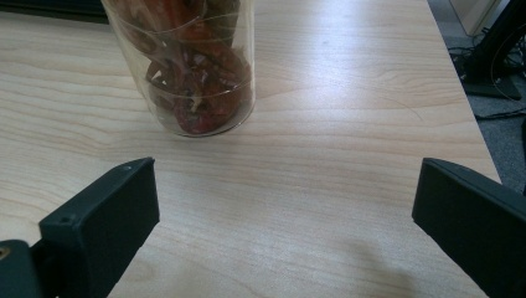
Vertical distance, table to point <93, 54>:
0.0 centimetres
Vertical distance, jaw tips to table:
2.3 centimetres
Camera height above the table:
11.5 centimetres
